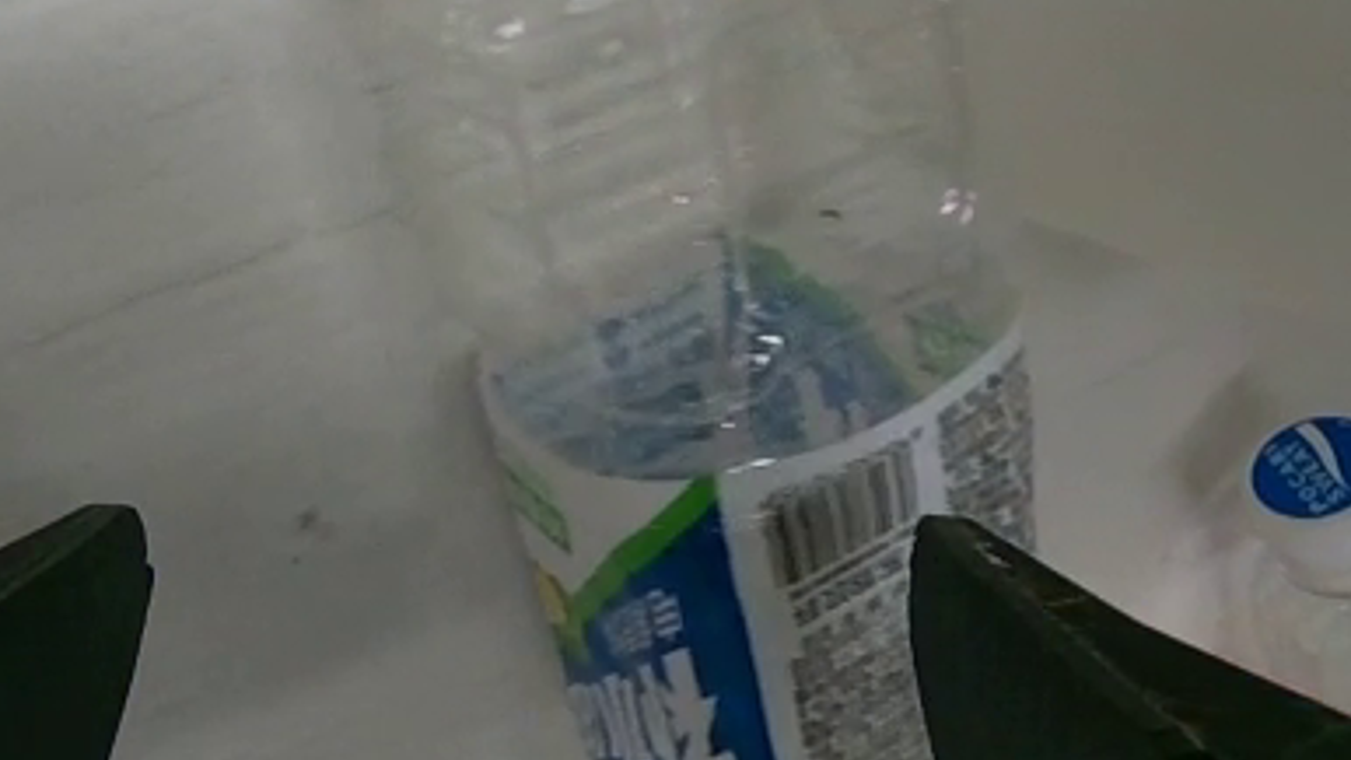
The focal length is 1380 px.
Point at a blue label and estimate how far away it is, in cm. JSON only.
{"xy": [1314, 471], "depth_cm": 27.0}
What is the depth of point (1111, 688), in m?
0.09
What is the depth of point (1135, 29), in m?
0.18
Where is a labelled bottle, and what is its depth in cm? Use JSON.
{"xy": [684, 148], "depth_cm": 21.3}
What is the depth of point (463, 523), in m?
0.21
